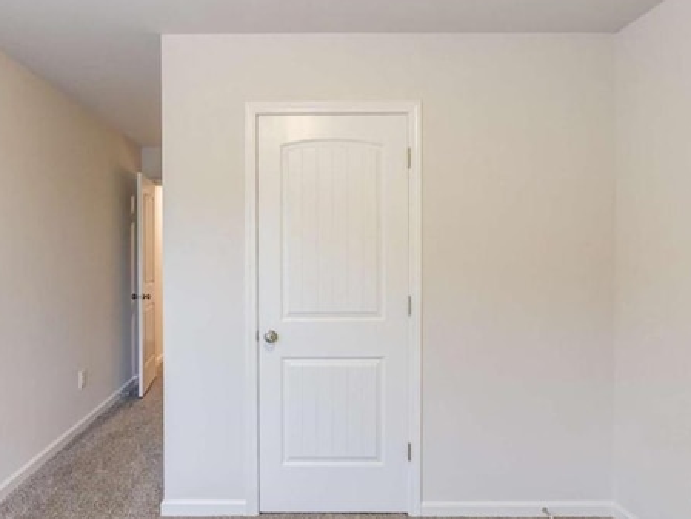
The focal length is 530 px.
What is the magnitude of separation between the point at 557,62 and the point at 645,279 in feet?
3.51

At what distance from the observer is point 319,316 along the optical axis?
8.40 ft

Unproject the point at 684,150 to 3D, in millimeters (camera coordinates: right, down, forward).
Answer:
(1318, -430, 2243)

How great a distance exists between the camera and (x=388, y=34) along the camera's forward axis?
253cm

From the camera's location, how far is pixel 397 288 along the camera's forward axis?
258 centimetres

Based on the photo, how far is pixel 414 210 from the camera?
255cm

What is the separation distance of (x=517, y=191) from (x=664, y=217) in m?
0.58

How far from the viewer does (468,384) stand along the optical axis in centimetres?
260

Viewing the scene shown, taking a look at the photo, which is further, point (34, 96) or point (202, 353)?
point (34, 96)

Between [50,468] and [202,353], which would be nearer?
[202,353]

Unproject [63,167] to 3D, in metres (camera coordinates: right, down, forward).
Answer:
(-1.86, -0.61, 3.34)

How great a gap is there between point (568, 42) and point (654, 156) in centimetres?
67

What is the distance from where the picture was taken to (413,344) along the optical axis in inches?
101

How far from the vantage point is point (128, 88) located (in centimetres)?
318

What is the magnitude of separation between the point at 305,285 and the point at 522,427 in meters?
1.23

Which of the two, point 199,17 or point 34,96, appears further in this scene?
point 34,96

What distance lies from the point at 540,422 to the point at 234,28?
2.33 m

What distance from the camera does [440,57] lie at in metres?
2.58

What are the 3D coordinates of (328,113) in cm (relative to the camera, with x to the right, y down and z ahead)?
(-9, -69, 252)

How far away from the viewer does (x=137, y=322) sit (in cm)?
441

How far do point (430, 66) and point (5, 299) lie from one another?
8.01 feet
